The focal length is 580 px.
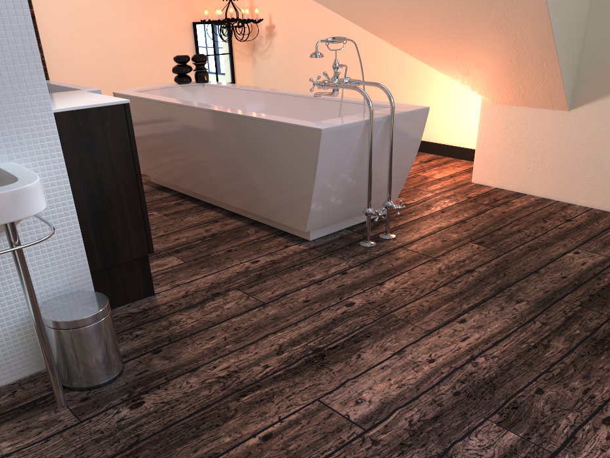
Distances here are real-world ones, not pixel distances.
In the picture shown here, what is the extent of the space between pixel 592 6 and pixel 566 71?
357mm

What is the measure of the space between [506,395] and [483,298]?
675 millimetres

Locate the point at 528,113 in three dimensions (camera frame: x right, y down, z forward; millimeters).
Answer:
(1399, -717, 3669)

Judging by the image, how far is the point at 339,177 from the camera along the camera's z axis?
9.49ft

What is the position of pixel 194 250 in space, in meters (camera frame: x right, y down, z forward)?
(-0.58, 0.12, 3.04)

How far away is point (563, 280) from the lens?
2.61 metres

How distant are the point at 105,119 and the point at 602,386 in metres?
1.98

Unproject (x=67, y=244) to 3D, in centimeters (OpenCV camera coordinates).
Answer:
(-81, 5, 196)

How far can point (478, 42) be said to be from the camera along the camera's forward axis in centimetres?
347

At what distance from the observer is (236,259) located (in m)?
2.92

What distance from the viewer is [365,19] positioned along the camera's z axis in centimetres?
391

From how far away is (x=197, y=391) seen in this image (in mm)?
1906

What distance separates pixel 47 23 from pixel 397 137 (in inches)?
138

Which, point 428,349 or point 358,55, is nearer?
point 428,349

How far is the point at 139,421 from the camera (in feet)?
5.80

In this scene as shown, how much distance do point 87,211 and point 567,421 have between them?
1.83 metres

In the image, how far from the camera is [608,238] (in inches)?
121

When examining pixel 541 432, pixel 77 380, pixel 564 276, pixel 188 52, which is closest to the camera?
pixel 541 432

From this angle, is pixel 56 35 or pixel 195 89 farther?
pixel 56 35

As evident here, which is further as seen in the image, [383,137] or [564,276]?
[383,137]

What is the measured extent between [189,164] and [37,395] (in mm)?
1977

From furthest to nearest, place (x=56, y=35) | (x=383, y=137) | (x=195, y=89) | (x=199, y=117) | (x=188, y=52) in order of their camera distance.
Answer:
1. (x=188, y=52)
2. (x=56, y=35)
3. (x=195, y=89)
4. (x=199, y=117)
5. (x=383, y=137)

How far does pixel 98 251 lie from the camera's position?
2.31 m
